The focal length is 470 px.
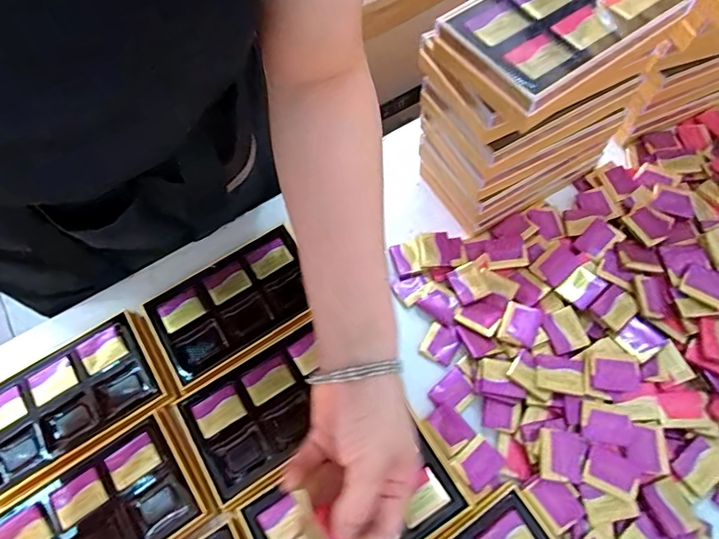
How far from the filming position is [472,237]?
51.2 cm

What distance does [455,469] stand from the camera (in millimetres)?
405

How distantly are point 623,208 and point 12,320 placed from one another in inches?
60.13

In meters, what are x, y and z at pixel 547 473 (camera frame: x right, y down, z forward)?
(0.153, 0.166, 0.383)

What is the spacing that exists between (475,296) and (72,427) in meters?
0.391

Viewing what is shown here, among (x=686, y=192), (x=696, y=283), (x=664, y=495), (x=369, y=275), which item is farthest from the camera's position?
(x=686, y=192)

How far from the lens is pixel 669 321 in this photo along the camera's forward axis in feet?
1.438

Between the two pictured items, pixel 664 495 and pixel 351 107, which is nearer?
pixel 351 107

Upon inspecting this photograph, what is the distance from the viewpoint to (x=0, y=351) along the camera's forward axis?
45.9 cm

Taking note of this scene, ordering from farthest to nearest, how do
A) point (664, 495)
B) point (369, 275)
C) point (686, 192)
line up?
point (686, 192)
point (664, 495)
point (369, 275)

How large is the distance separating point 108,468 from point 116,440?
23 mm

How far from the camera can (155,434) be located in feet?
1.339

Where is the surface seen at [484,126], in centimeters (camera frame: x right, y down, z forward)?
(10.0, -11.5, 37.9)

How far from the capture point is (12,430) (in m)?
0.413

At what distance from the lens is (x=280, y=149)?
340 mm

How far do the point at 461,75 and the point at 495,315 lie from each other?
0.220 meters

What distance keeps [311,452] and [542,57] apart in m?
0.322

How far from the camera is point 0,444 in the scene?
409 millimetres

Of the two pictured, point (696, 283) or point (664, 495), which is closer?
point (664, 495)

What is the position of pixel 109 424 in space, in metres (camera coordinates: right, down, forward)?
(-0.223, 0.138, 0.417)

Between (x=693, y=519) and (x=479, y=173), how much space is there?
0.331m

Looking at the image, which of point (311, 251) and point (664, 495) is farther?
point (664, 495)

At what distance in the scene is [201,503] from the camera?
1.263ft
